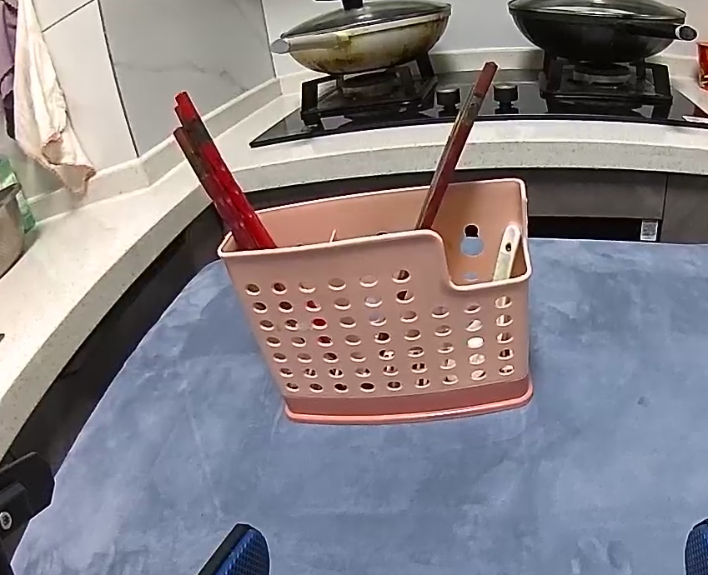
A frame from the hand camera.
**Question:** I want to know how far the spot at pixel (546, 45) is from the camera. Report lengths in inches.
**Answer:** 31.6 in

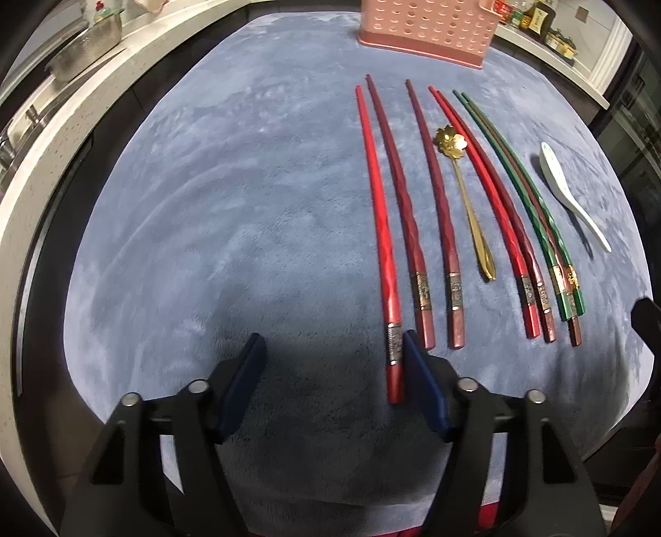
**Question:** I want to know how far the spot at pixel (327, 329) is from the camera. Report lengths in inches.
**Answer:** 4.7 in

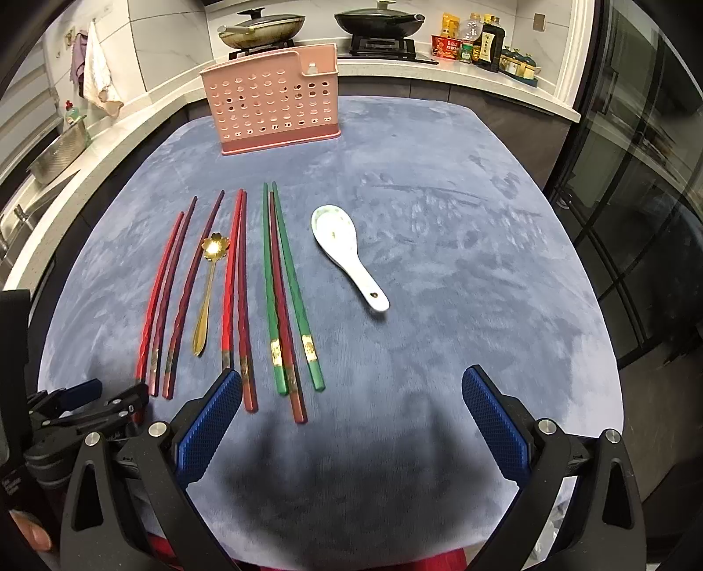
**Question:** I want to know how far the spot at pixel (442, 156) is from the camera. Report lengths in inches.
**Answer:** 12.9 in

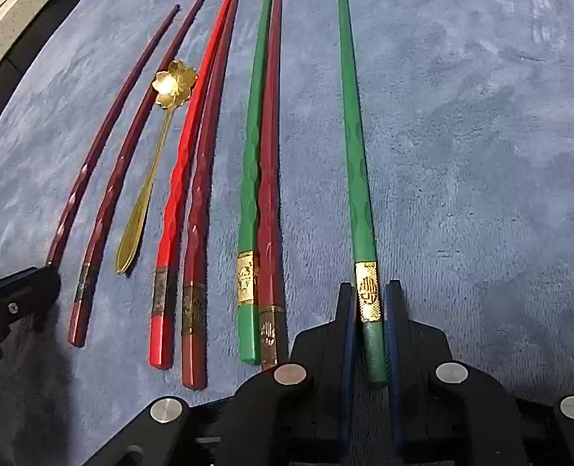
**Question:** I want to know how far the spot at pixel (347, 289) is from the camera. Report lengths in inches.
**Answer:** 4.6 in

